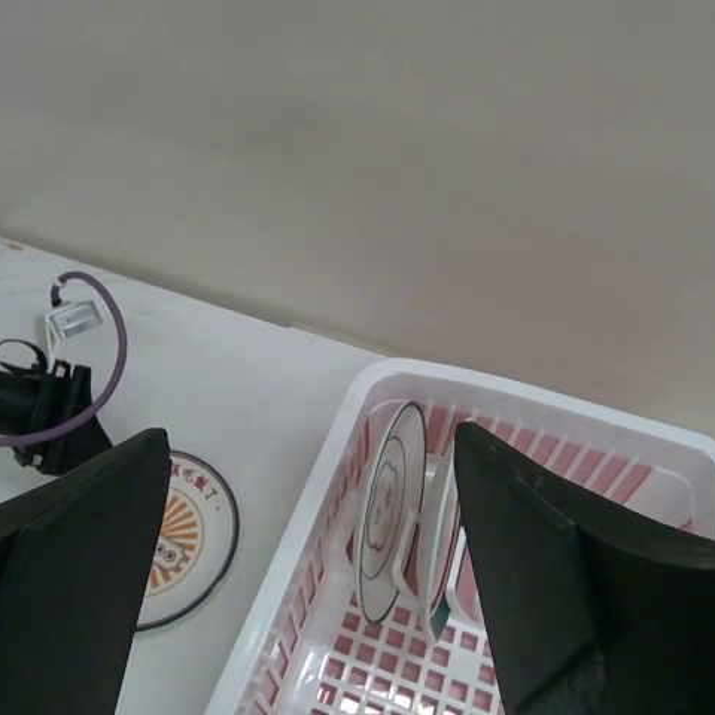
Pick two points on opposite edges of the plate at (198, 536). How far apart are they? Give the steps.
Actual span ≈ 14.7 cm
Opposite edges: (180, 617), (210, 465)
Apparent span = √((210 − 180)² + (617 − 465)²) = 155 px
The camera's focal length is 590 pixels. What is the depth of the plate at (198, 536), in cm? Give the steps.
Depth = focal length × actual span / apparent span = 590 × 14.7 / 155 = 56.0 cm
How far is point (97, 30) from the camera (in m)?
0.529
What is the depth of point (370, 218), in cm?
57.2
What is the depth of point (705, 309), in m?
0.507
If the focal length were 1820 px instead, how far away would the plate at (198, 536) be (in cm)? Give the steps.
Depth = focal length × actual span / apparent span = 1820 × 14.7 / 155 = 172.6 cm
